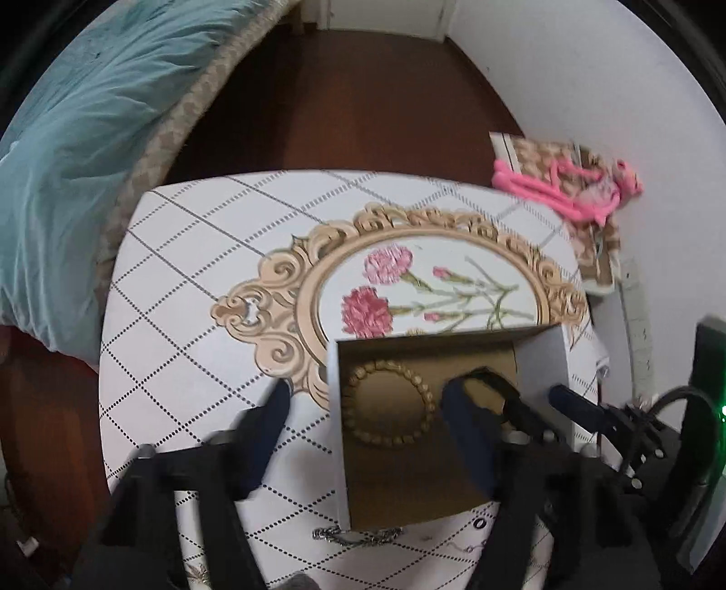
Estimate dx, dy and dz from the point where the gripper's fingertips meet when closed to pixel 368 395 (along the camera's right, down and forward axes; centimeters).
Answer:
(0.3, 3.6, 8.8)

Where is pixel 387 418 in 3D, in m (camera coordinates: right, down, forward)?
(0.018, 0.089, 0.215)

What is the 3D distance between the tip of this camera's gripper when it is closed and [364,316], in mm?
112

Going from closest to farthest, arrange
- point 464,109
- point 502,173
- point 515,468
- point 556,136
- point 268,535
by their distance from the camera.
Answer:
point 515,468
point 268,535
point 502,173
point 556,136
point 464,109

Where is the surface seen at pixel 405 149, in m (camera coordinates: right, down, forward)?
(0.148, -0.584, 0.895)

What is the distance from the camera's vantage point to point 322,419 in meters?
0.212

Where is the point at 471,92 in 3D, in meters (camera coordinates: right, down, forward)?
(0.584, -1.190, 1.108)

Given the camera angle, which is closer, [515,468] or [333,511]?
[515,468]

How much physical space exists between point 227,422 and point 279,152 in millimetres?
910

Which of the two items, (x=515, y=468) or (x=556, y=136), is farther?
(x=556, y=136)

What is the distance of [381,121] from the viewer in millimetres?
925

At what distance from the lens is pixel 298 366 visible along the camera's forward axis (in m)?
0.221

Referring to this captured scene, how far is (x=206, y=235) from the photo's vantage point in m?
0.242

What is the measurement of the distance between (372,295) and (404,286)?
30 millimetres

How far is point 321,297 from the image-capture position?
0.784 ft

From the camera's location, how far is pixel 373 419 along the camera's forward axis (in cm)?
21.4

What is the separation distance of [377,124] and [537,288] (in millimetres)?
960

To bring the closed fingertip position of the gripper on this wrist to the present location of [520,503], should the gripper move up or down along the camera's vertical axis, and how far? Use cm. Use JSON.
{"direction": "down", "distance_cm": 1.8}

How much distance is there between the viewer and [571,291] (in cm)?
27.6

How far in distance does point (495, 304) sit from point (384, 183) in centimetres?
17.2

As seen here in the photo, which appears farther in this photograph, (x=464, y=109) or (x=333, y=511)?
(x=464, y=109)

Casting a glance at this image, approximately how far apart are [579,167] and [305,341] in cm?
94.5

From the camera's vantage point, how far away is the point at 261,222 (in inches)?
9.91

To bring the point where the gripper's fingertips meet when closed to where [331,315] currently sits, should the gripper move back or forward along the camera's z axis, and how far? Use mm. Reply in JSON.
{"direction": "forward", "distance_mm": 105}

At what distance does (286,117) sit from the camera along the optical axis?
88.0 cm

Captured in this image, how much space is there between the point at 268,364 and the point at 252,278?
7.8cm

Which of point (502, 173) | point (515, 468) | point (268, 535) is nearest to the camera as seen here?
point (515, 468)
